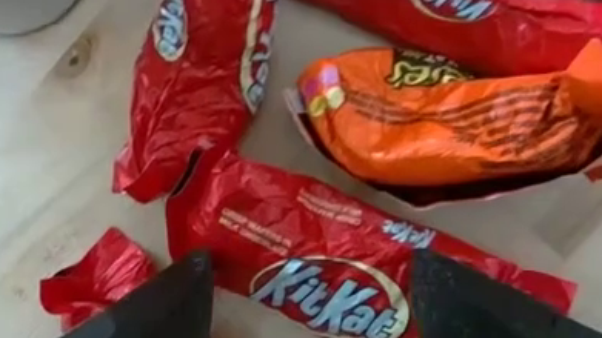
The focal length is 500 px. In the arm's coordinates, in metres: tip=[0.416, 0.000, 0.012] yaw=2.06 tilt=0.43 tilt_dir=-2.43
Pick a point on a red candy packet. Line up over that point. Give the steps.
Red candy packet: pixel (364, 263)
Going straight down, the gripper lands at: (313, 269)
Offset right in the image ≈ 0.011 m
Offset up in the image ≈ 0.001 m
Image right, in the arm's axes = (cos(yaw), sin(yaw)) = (cos(2.06), sin(2.06)) = (-0.470, 0.883)
Image up, in the arm's axes = (-sin(yaw), cos(yaw)) = (-0.883, -0.470)
Move = offset right * image right + offset up * image up = 0.011 * (-0.470, 0.883) + 0.001 * (-0.883, -0.470) = (-0.006, 0.009) m
New position = tip + move = (0.416, 0.000) + (-0.006, 0.009) = (0.410, 0.009) m
Distance to move = sqrt((-0.006)^2 + 0.009^2) = 0.011 m
Lined up already (within 0.02 m)? 0.011 < 0.02, so yes
